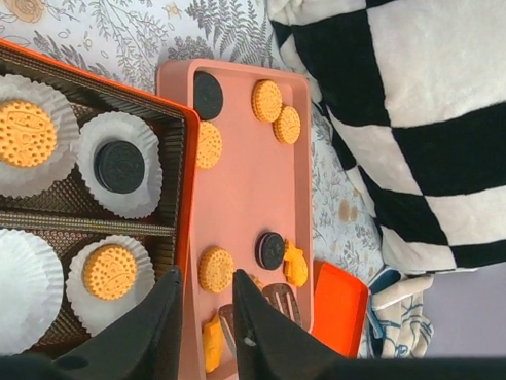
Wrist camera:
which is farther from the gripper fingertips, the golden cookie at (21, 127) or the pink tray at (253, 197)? pink tray
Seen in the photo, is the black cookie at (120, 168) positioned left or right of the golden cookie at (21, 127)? right
